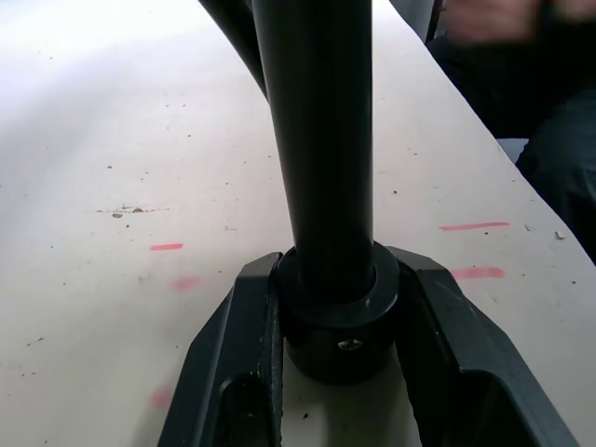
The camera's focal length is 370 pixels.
- From the camera, how far is the spot at (412, 125)? Report lengths in cm. Number only.
= 16.6
- Range to the spot at (430, 167)? Report lengths in cm. Number only.
= 14.4
- Looking at this photo, is the spot at (84, 416) or the spot at (197, 350) farther from where the picture was taken?
= spot at (84, 416)
- Guess how far the spot at (270, 332) is from the lens. Report lengths in cm. Number only.
= 6.4
- Compared with the spot at (184, 249), is the spot at (385, 254) closer to the camera?
= Yes
- What's the spatial distance between the spot at (430, 167) and the spot at (84, 416)? Report lengths in cm. Number only.
= 13.6
